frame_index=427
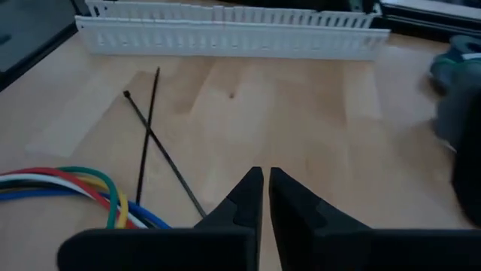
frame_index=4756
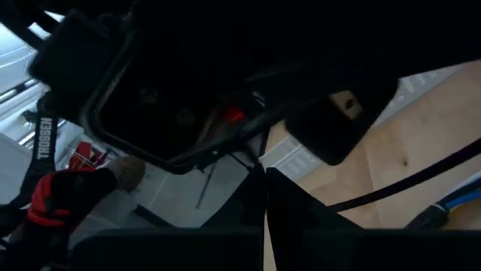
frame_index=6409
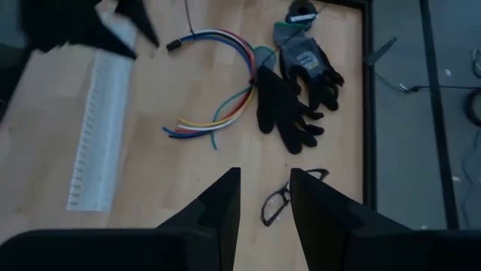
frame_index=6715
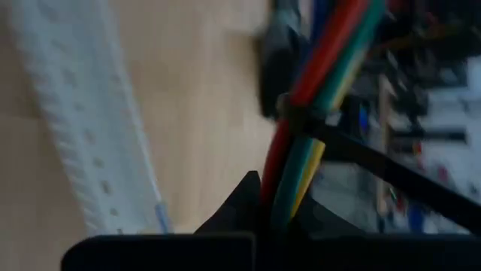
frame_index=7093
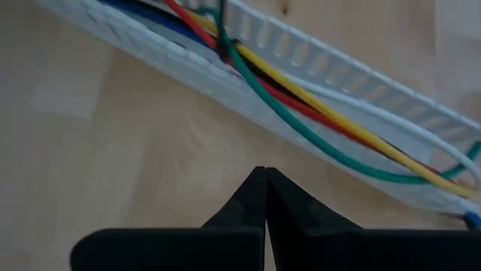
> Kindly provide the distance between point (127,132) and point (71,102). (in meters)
0.047 meters
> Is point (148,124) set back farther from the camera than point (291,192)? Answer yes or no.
yes
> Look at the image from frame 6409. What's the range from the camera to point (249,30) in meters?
0.575 meters
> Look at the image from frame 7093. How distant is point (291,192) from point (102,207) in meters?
0.138 meters
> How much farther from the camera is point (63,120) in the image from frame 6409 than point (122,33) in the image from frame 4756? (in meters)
0.380 meters
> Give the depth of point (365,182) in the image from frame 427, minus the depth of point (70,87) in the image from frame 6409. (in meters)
-0.259 meters
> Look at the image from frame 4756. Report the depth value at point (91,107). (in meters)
0.087 meters
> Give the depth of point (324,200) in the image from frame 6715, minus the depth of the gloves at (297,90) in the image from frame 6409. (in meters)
2.355 meters
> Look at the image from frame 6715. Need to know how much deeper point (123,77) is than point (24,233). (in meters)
0.051 meters
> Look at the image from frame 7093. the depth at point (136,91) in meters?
0.179 meters
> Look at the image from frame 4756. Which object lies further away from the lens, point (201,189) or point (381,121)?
point (201,189)
